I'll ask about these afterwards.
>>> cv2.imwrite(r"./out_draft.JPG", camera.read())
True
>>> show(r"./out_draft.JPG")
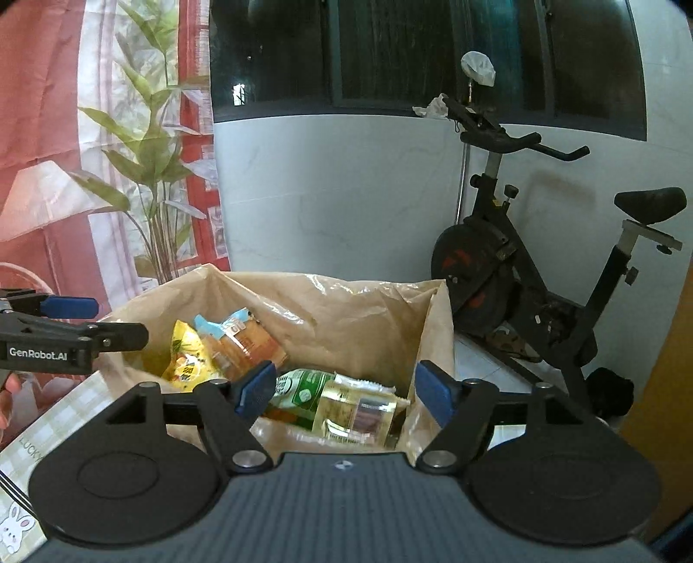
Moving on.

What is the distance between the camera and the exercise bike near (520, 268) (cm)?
101.4 centimeters.
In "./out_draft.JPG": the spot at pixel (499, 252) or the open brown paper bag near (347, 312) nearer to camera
The open brown paper bag near (347, 312).
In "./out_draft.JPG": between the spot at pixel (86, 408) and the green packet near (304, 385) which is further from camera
The spot at pixel (86, 408).
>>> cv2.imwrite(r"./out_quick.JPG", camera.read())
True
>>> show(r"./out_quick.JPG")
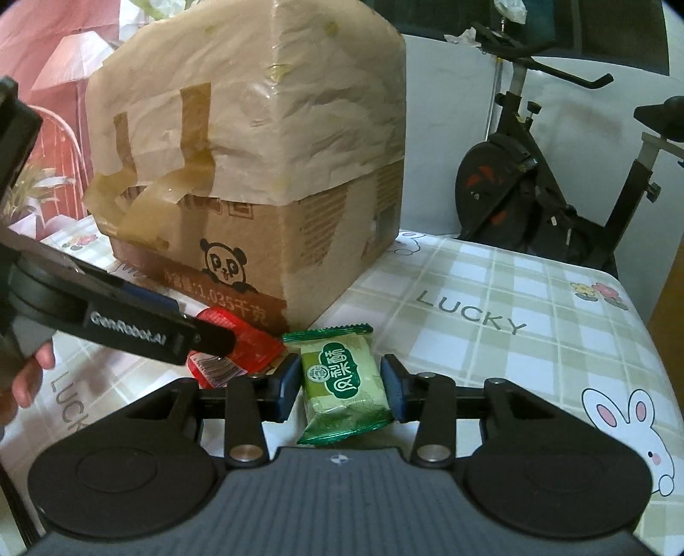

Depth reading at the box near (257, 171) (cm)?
15.0 centimeters.
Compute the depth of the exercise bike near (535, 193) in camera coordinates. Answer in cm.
92.8 centimeters.
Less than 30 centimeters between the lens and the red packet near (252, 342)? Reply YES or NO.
YES.
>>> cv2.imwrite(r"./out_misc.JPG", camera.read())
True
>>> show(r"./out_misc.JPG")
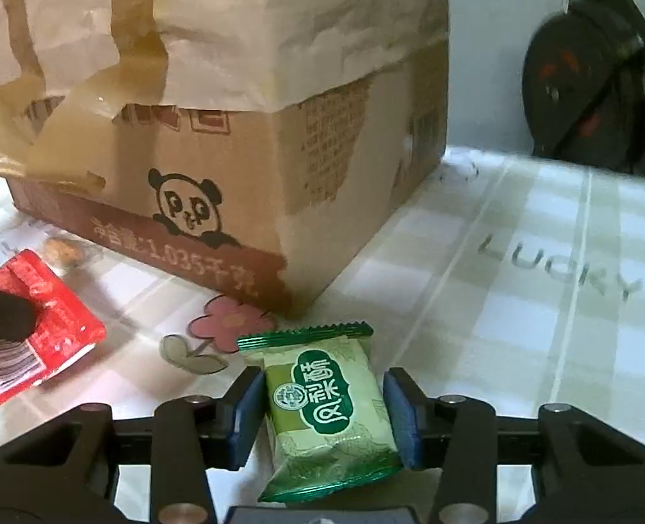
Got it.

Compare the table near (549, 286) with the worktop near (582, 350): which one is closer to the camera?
The worktop.
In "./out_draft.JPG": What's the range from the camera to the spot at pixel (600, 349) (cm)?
94.5 centimeters.
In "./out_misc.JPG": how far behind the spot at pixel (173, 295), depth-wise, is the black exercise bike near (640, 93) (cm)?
64.0 centimeters.
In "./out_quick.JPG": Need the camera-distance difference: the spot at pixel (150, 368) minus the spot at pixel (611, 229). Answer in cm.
-45.8 centimeters.
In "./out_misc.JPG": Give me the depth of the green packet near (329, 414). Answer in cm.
12.5 centimeters.
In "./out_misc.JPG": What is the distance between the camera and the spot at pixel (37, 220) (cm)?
31.6 centimeters.
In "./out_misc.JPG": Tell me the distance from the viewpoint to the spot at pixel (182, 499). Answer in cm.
6.0 centimeters.
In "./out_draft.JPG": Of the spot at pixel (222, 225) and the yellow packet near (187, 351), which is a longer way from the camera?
The spot at pixel (222, 225).
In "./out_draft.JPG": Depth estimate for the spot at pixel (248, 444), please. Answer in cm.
6.1 centimeters.
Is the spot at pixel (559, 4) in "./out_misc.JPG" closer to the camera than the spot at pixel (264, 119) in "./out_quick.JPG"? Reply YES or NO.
NO.
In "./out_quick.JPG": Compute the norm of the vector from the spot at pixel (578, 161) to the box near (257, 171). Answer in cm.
128.1 centimeters.
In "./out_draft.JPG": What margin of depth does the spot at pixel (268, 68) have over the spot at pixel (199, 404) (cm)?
99.9 centimeters.
